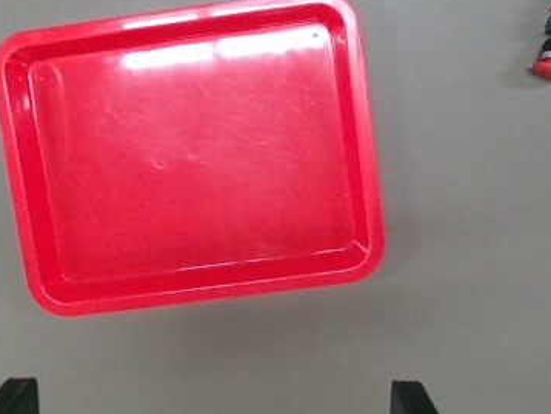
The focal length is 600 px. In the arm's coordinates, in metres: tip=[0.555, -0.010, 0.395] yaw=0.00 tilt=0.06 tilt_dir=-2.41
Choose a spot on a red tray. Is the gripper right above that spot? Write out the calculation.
Red tray: at (20, 179)
Going straight down, the gripper lands at: (261, 180)
Gap right in the image ≈ -0.218 m
Gap up in the image ≈ 0.008 m
Image right, in the arm's axes = (cos(yaw), sin(yaw)) = (cos(0.00), sin(0.00)) = (1.000, 0.000)
Image up, in the arm's axes = (-sin(yaw), cos(yaw)) = (0.000, 1.000)
Move = gap right × image right + gap up × image up = -0.218 × (1.000, 0.000) + 0.008 × (0.000, 1.000) = (-0.218, 0.008) m
Target = tip + move = (0.555, -0.010) + (-0.218, 0.008) = (0.337, -0.002) m
Distance to move = √((-0.218)² + 0.008²) = 0.218 m
Lined up (within 0.02 m)? 0.218 ≥ 0.02, so no
